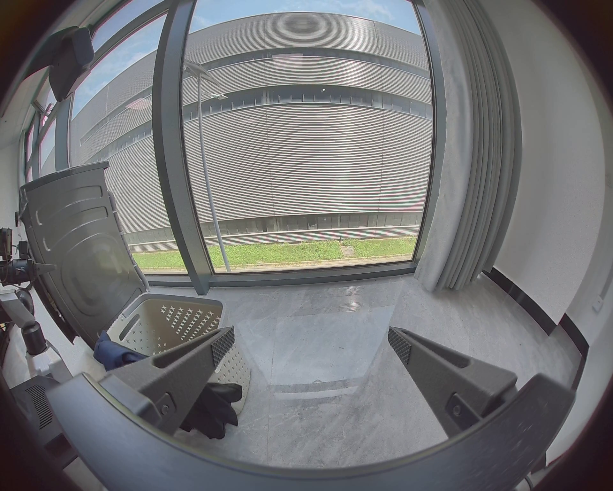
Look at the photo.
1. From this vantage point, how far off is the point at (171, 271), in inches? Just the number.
40.1
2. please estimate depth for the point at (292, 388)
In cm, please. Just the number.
47.7
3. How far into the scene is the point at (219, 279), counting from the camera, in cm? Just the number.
100.0
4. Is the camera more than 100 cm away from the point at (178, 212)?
No
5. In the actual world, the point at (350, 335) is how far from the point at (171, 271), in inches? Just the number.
49.7
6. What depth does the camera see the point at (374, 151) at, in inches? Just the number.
31.0
